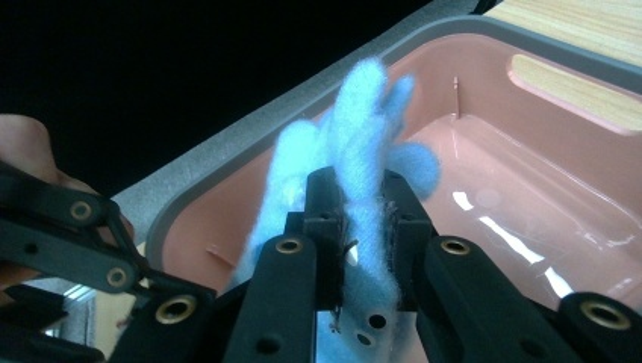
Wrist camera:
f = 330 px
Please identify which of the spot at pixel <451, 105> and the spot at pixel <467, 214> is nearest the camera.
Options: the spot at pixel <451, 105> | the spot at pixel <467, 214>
the spot at pixel <467, 214>

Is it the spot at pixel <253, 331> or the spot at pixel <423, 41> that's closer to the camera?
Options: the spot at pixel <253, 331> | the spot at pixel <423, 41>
the spot at pixel <253, 331>

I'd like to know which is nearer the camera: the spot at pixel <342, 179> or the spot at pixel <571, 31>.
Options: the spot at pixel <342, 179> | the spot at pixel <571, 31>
the spot at pixel <342, 179>

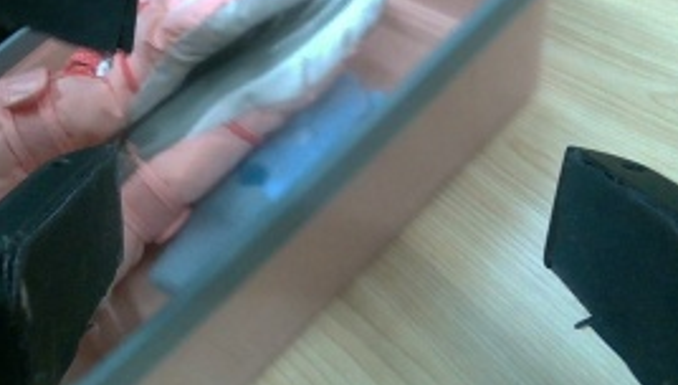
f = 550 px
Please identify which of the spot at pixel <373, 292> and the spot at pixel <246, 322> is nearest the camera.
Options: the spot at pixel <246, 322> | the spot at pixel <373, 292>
the spot at pixel <246, 322>

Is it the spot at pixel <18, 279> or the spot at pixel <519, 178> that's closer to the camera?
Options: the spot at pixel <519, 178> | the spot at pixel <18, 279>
the spot at pixel <18, 279>

